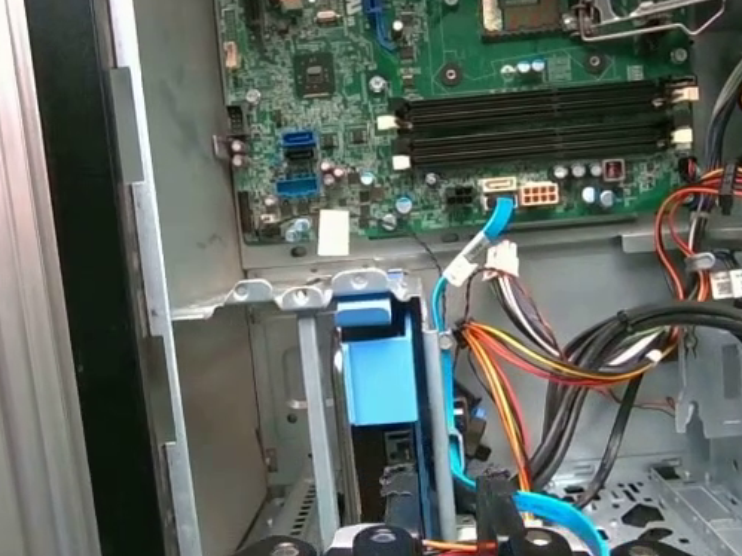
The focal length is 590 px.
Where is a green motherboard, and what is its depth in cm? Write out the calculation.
Position in the image: (414, 81)
Edges: (224, 83), (689, 58)
Size in the image = sqrt((689 - 224)**2 + (83 - 58)**2) = 466 px
Physical size ~ 24.7 cm
Distance from the camera = focal length * physical size / size in the image = 590 * 24.7 / 466 = 31.3 cm
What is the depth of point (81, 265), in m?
0.164
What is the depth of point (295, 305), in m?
0.179
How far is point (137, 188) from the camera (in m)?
0.168
